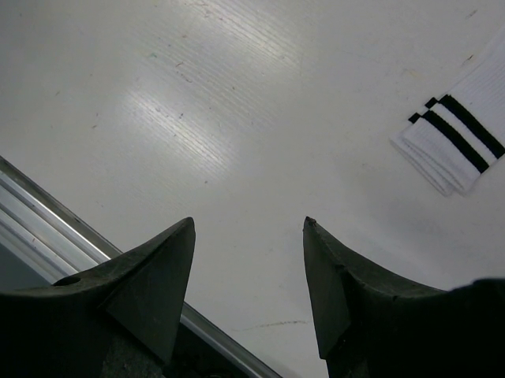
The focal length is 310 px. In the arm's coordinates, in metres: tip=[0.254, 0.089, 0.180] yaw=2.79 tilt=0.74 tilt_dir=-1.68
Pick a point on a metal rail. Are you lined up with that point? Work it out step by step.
Metal rail: pixel (48, 221)
Going straight down, the gripper lands at: (291, 178)
Offset right in the image ≈ -0.305 m
Offset up in the image ≈ -0.062 m
Image right, in the arm's axes = (cos(yaw), sin(yaw)) = (cos(2.79), sin(2.79)) = (-0.939, 0.344)
Image up, in the arm's axes = (-sin(yaw), cos(yaw)) = (-0.344, -0.939)
Move = offset right × image right + offset up × image up = -0.305 × (-0.939, 0.344) + (-0.062) × (-0.344, -0.939) = (0.308, -0.047) m
Target = tip + move = (0.254, 0.089) + (0.308, -0.047) = (0.562, 0.042) m
Distance to move = √(0.308² + (-0.047)²) = 0.312 m
Lined up (within 0.02 m)? 0.312 ≥ 0.02, so no
